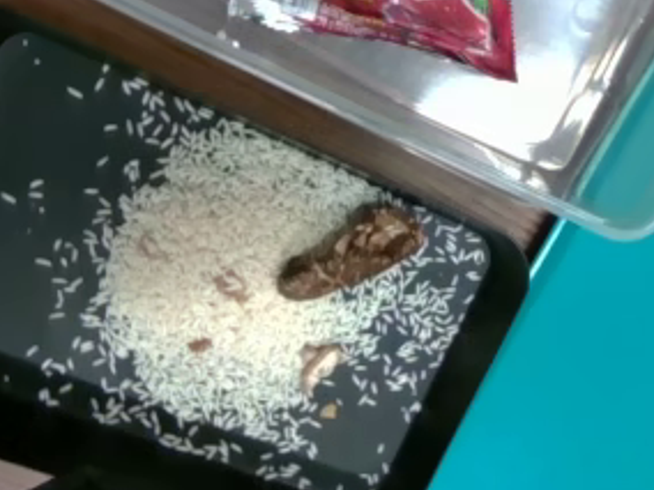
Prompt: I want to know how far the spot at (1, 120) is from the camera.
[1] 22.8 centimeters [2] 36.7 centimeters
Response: 2

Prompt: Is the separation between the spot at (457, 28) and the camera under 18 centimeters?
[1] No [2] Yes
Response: 1

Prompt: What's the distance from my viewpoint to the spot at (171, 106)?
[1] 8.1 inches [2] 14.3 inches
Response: 2

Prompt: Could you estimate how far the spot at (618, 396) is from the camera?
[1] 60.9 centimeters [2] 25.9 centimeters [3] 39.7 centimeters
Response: 3

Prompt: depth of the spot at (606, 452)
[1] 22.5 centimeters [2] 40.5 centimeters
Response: 2

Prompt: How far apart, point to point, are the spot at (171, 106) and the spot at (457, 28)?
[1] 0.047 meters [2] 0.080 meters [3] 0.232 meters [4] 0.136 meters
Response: 4

